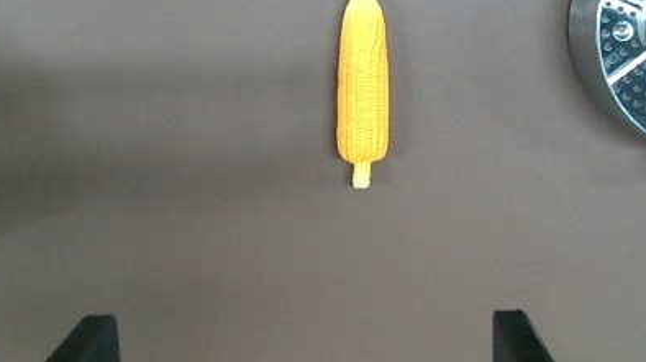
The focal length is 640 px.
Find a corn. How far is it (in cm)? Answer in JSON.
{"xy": [363, 133], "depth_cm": 60.5}
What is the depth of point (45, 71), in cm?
64.5
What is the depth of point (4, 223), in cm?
67.1
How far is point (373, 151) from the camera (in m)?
0.609
